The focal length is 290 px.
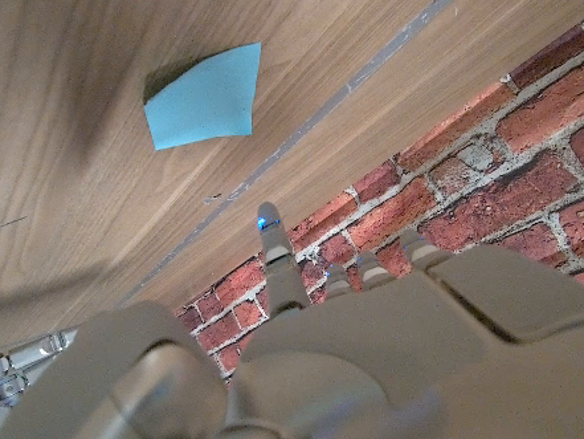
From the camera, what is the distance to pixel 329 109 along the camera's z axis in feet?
0.95

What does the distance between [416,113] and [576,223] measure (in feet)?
0.73

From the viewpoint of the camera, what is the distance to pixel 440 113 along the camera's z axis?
43.7 centimetres

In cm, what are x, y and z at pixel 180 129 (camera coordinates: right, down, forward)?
(-8.0, -6.0, 21.5)

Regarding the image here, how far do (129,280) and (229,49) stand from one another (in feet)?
1.29

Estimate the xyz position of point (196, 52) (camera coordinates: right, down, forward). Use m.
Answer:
(-0.055, -0.089, 0.173)

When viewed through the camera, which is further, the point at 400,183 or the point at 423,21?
the point at 400,183

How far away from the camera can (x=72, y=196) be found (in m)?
0.23

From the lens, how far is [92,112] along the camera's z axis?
0.578 ft

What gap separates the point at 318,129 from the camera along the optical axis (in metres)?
0.32

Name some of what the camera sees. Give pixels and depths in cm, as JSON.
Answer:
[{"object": "sticky note", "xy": [203, 94], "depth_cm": 19.3}]

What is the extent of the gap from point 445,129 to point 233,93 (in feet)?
1.26

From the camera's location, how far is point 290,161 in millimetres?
350

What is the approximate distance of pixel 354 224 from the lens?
0.57m

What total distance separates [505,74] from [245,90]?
0.41 meters

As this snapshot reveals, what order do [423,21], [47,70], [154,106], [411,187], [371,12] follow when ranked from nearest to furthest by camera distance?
[47,70]
[154,106]
[371,12]
[423,21]
[411,187]

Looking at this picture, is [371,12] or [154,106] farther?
[371,12]

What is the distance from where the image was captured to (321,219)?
62.1 centimetres
